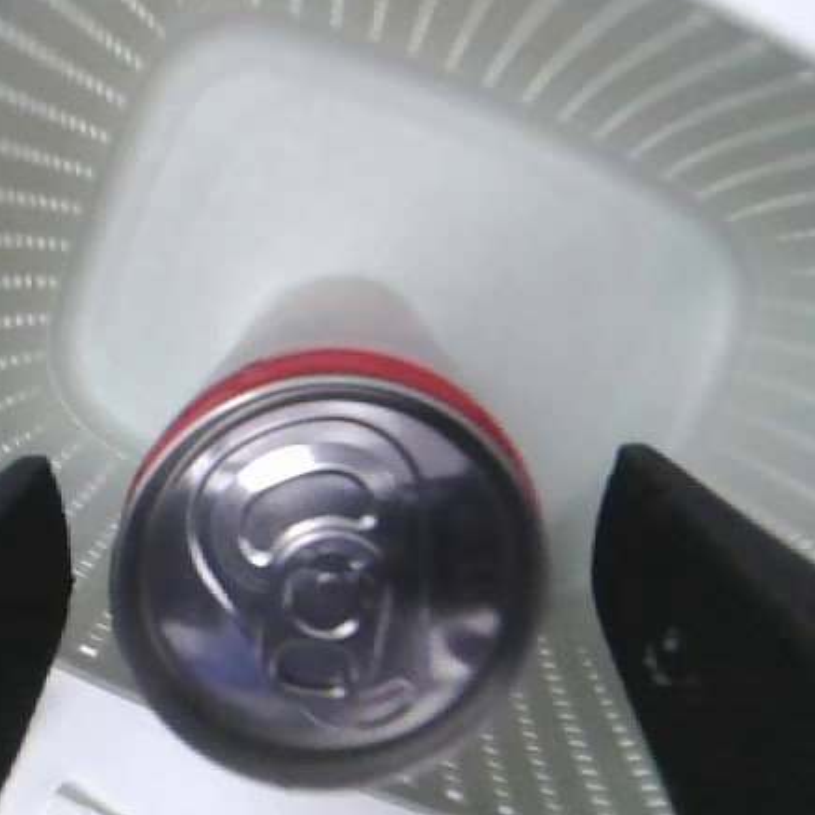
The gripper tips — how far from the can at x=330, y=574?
0.018 meters.
